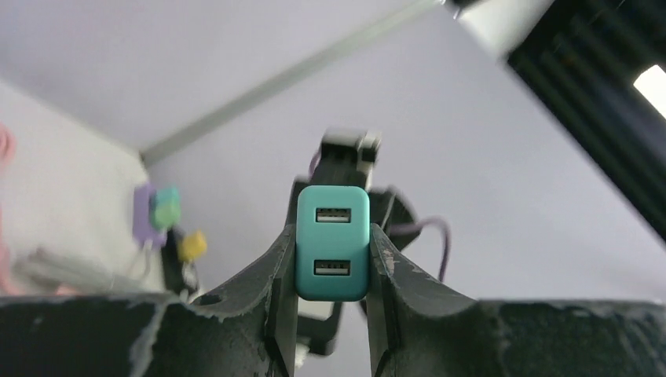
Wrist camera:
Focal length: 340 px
(1) From the spot at pixel x=92, y=166, how far is the plug seen at x=333, y=243, in m? Number only.
Solution: 0.63
(2) Distance between the spot at pixel x=580, y=84 and the spot at pixel x=636, y=53 please
(in m) Number only.
Solution: 0.40
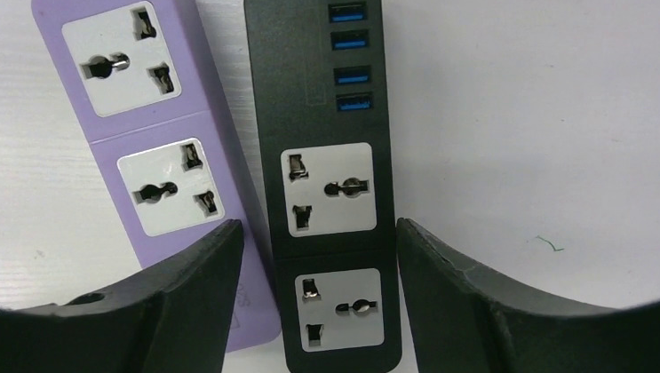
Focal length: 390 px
(3) From the black power strip seen at x=330, y=172, how far is the purple power strip seen at x=144, y=146, in m? Number only.
Solution: 0.07
(4) Distance between the spot at pixel x=306, y=190 and the spot at pixel x=576, y=152 please
(in m) Number only.
Solution: 0.13
